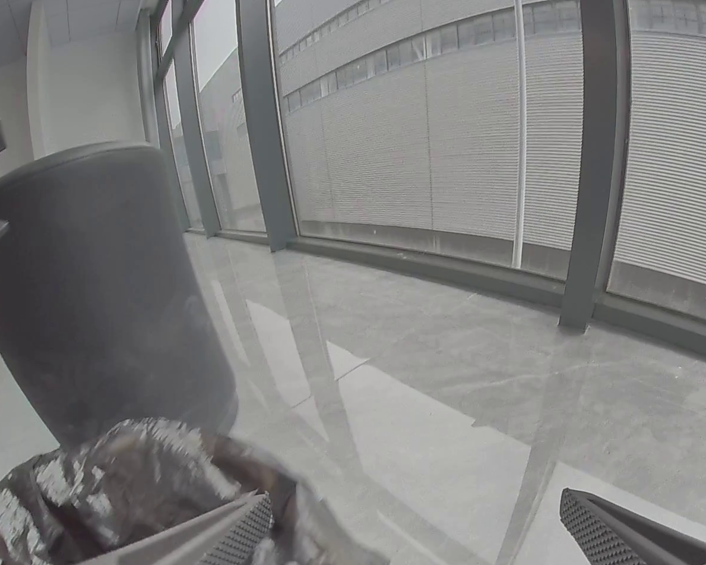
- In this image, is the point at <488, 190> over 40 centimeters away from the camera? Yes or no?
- yes
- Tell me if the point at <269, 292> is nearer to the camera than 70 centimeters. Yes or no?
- no
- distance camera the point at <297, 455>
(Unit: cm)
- 38.4 centimeters
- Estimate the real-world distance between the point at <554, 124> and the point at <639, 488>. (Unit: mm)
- 716 millimeters
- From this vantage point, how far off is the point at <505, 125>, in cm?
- 67.0 centimeters
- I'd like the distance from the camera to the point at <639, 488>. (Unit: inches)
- 8.1 inches
